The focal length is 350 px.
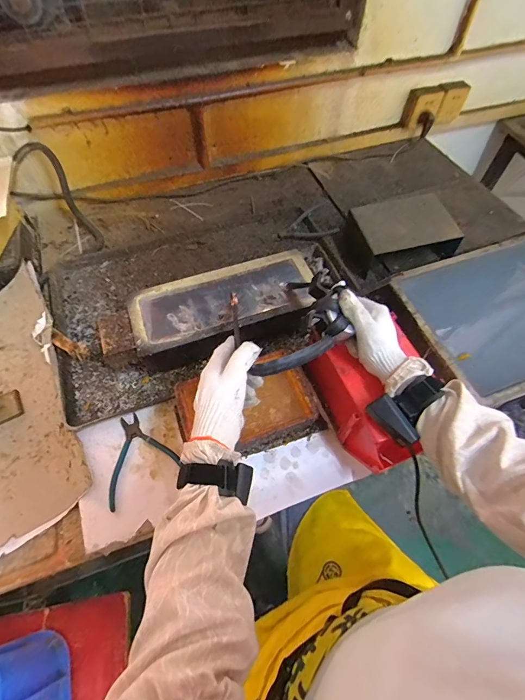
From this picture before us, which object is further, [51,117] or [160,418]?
[51,117]

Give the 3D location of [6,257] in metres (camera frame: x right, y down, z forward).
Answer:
(-0.557, -0.200, 0.759)

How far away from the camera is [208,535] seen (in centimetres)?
31.4

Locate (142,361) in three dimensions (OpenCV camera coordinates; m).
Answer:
(-0.217, 0.020, 0.632)

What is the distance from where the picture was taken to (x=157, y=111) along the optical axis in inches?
32.20

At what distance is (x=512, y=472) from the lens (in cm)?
35.9

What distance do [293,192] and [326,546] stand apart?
0.87 m

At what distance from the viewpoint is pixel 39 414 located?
63.2cm

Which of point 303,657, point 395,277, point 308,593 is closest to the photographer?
point 303,657

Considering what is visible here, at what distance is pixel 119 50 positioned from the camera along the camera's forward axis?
70.3cm

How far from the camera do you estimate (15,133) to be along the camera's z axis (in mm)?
762

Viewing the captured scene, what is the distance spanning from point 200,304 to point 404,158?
899 millimetres

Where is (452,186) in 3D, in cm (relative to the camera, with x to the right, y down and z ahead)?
(57.6, -49.6, 105.6)

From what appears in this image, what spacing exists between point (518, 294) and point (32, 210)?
1.31 m

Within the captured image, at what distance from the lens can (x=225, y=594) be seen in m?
0.30

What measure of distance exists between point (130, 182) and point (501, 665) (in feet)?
3.54

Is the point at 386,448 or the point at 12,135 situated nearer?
the point at 386,448

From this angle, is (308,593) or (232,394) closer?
(232,394)

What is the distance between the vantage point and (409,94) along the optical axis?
1085 millimetres

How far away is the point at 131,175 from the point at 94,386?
0.60 m

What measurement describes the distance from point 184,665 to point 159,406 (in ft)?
1.35

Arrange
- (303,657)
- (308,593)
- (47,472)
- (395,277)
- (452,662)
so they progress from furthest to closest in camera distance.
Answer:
1. (395,277)
2. (47,472)
3. (308,593)
4. (303,657)
5. (452,662)

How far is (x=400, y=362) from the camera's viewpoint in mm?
484
